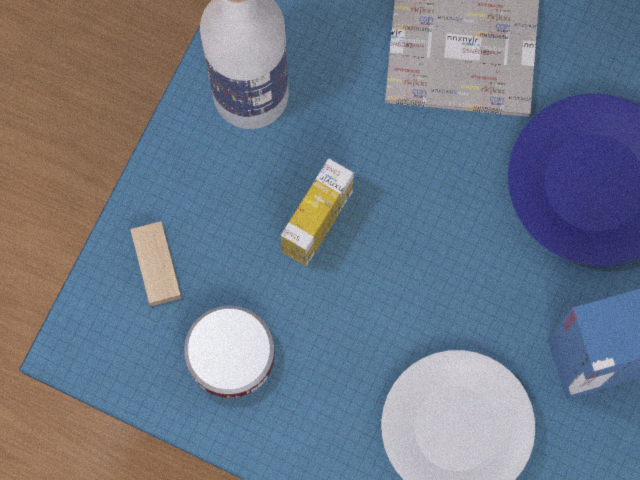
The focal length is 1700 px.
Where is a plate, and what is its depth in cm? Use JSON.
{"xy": [458, 420], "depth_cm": 162.3}
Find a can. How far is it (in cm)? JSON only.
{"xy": [229, 351], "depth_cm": 160.7}
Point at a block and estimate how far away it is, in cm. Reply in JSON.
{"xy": [155, 263], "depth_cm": 164.6}
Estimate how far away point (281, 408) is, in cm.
162.9
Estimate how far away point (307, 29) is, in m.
1.718
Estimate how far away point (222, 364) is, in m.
1.604
